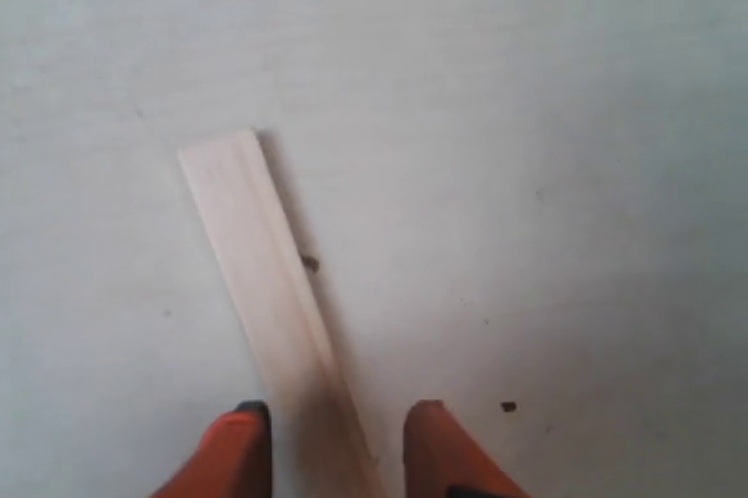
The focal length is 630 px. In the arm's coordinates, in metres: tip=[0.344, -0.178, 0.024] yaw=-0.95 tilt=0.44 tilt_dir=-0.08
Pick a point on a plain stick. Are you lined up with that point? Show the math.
Plain stick: at (292, 359)
Where the gripper would land: (306, 410)
Offset right in the picture ≈ -0.003 m
Offset up in the picture ≈ 0.012 m
Picture right, in the arm's axes = (cos(yaw), sin(yaw)) = (cos(-0.95), sin(-0.95)) = (0.582, -0.813)
Picture up, in the arm's axes = (-sin(yaw), cos(yaw)) = (0.813, 0.582)
Move = offset right × picture right + offset up × picture up = -0.003 × (0.582, -0.813) + 0.012 × (0.813, 0.582) = (0.008, 0.009) m
Goal = tip + move = (0.344, -0.178) + (0.008, 0.009) = (0.352, -0.169) m
Distance to move = √(0.008² + 0.009²) = 0.012 m
Lined up (within 0.02 m)? 0.012 < 0.02, so yes
